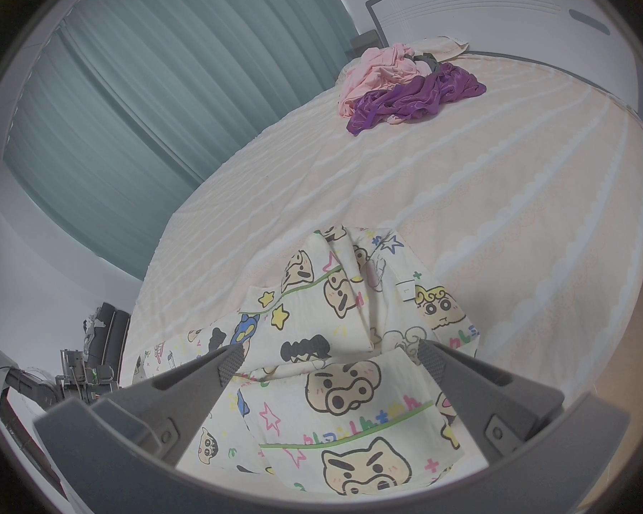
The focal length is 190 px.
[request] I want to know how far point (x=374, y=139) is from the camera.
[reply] About 311 mm.
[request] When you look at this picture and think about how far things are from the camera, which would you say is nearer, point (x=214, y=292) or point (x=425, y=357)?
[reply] Point (x=425, y=357) is nearer.
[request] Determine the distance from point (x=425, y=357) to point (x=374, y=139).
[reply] They're about 364 mm apart.
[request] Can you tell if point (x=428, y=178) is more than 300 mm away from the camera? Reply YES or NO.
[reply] NO
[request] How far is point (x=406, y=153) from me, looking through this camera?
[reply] Estimated at 248 mm.
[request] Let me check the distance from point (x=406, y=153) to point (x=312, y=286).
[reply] My estimate is 247 mm.
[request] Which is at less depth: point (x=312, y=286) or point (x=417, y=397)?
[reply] That would be point (x=417, y=397).
